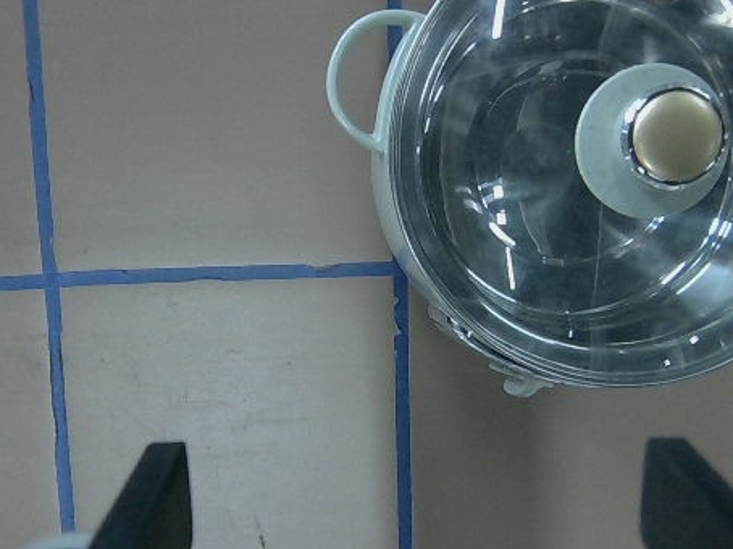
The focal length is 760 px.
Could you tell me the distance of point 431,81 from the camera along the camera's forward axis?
38.3 cm

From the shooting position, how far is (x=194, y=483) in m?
0.533

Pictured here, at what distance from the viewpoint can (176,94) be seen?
19.85 inches

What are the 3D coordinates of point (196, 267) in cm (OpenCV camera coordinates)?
(-11.7, -0.5, 51.6)

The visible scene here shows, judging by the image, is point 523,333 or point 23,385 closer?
point 523,333

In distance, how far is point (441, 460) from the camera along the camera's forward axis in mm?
533

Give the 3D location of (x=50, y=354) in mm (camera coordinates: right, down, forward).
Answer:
(-219, 55, 521)

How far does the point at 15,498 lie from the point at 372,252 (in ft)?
1.007

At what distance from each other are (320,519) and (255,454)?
0.215ft

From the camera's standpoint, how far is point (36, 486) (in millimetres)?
531

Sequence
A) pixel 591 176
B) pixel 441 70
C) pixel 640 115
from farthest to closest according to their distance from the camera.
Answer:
pixel 441 70, pixel 591 176, pixel 640 115

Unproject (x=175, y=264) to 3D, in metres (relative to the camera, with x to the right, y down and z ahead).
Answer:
(-0.131, -0.007, 0.516)

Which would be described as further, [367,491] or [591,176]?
[367,491]

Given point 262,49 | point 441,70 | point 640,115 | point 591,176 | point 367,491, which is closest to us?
point 640,115

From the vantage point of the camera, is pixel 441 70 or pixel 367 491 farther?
pixel 367 491

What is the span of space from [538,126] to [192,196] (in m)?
0.235

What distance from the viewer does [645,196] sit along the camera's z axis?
33.0cm

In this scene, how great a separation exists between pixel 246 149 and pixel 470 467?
27.0 centimetres

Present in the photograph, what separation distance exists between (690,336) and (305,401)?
0.256 m

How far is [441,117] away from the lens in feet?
1.288

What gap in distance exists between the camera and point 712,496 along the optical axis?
11.9 centimetres

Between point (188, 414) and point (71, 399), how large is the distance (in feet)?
0.267

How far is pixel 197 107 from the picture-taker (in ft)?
1.658
